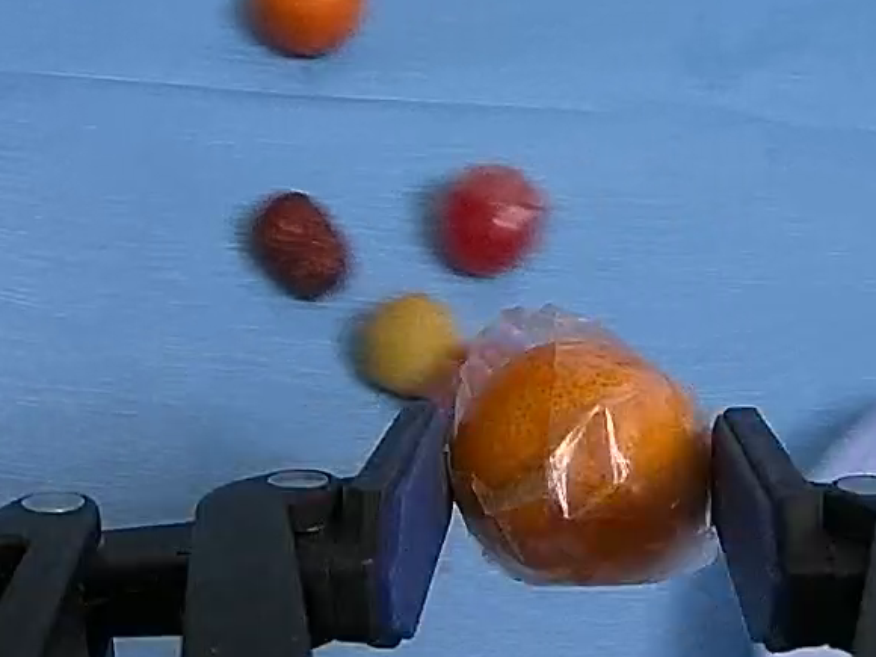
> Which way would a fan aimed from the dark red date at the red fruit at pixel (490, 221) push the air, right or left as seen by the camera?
Right.
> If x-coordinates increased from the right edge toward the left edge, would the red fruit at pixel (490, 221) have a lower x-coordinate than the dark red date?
Yes.
